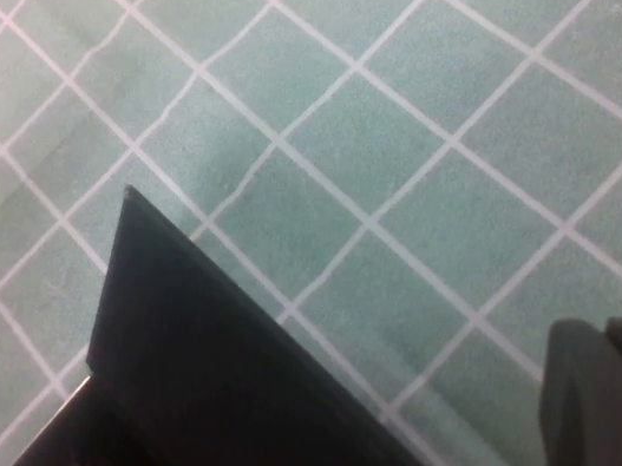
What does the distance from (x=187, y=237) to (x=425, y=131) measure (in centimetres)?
9.4

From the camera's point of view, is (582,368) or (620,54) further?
(620,54)

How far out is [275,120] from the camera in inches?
10.65

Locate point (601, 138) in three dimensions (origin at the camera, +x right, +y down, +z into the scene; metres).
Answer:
(0.094, -0.031, 0.232)

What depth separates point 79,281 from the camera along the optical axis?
0.275 metres

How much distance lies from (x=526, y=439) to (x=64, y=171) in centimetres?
20.2

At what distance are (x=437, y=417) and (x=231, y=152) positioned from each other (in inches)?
4.84

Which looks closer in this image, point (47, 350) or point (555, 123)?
point (555, 123)

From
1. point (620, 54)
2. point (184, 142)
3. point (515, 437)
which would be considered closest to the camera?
point (515, 437)

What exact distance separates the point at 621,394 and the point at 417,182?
171 millimetres

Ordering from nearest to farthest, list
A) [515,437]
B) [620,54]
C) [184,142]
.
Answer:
[515,437] < [620,54] < [184,142]

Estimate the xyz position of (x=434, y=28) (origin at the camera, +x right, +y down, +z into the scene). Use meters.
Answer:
(0.045, -0.075, 0.263)

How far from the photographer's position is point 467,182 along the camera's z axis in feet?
0.788

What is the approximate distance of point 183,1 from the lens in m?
0.303

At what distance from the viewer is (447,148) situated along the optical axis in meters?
0.246

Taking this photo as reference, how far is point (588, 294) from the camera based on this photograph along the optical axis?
21.8 centimetres

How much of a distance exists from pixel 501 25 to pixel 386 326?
115 millimetres

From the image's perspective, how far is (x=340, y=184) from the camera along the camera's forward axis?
0.254 metres

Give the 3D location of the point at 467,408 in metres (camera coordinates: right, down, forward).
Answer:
(0.048, 0.054, 0.217)

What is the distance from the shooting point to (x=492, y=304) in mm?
225

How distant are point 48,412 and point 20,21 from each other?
17.7cm

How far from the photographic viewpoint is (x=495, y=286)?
8.92 inches

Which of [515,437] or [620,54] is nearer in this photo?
[515,437]
